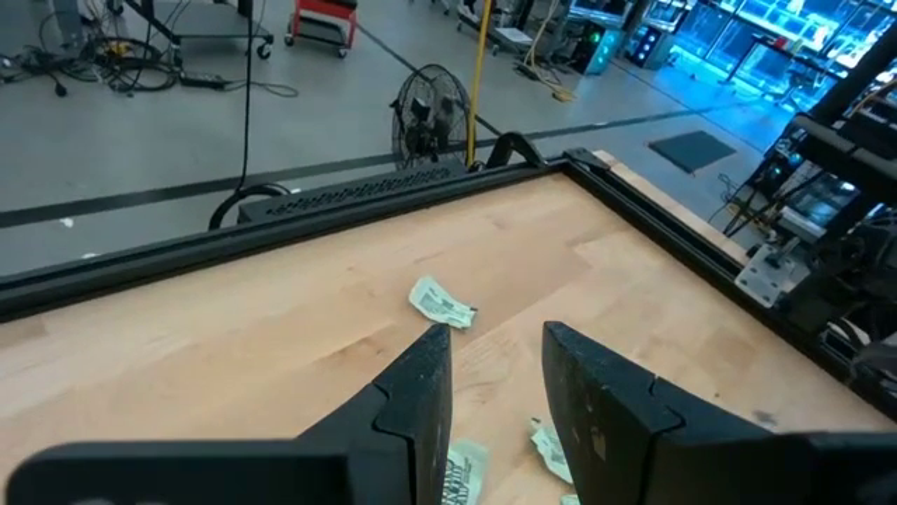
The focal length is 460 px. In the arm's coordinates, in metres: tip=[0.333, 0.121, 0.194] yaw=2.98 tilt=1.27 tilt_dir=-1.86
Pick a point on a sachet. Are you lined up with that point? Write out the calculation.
Sachet: pixel (437, 303)
Spot straight below the gripper: below the picture
Gap right in the picture ≈ 0.050 m
Gap up in the picture ≈ 0.212 m
Picture right, in the arm's axes = (cos(yaw), sin(yaw)) = (cos(2.98), sin(2.98)) = (-0.987, 0.161)
Picture up, in the arm's axes = (-sin(yaw), cos(yaw)) = (-0.161, -0.987)
Move = gap right × picture right + gap up × picture up = 0.050 × (-0.987, 0.161) + 0.212 × (-0.161, -0.987) = (-0.083, -0.201) m
Target = tip + move = (0.333, 0.121) + (-0.083, -0.201) = (0.250, -0.080) m
Distance to move = √((-0.083)² + (-0.201)²) = 0.217 m
Lined up (within 0.02 m)? 0.217 ≥ 0.02, so no
